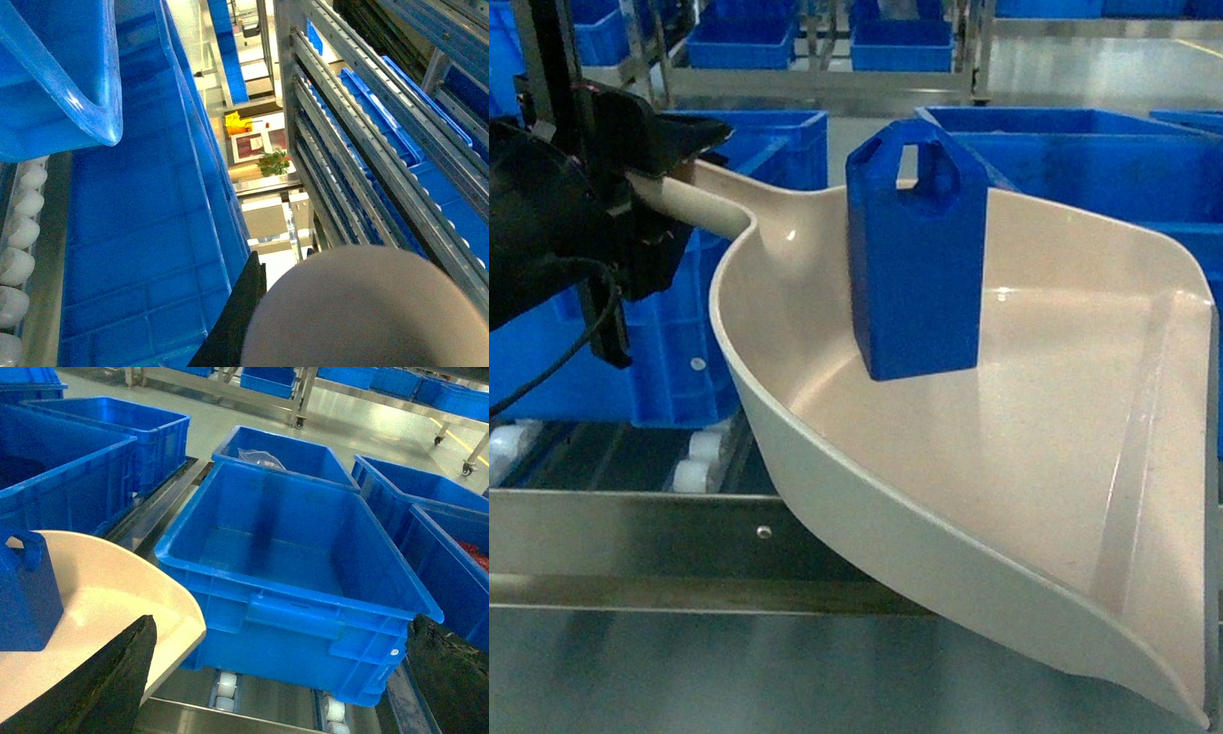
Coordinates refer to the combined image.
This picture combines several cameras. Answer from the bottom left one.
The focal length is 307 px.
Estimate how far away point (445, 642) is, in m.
0.09
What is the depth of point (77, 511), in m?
0.51
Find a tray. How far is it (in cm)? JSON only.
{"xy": [115, 604], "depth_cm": 27.9}
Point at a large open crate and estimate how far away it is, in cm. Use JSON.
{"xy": [290, 574], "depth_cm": 64.6}
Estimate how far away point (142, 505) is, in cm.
76.7
